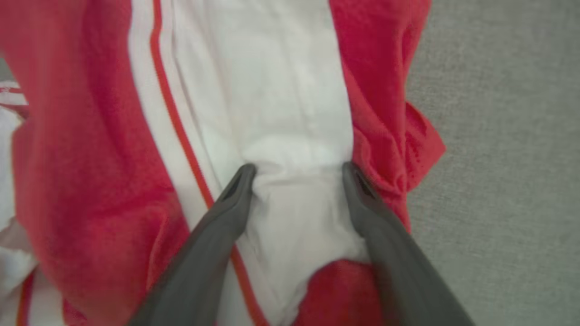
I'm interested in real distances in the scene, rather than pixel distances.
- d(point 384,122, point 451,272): 81 mm
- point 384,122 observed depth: 91 mm
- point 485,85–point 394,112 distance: 41 mm
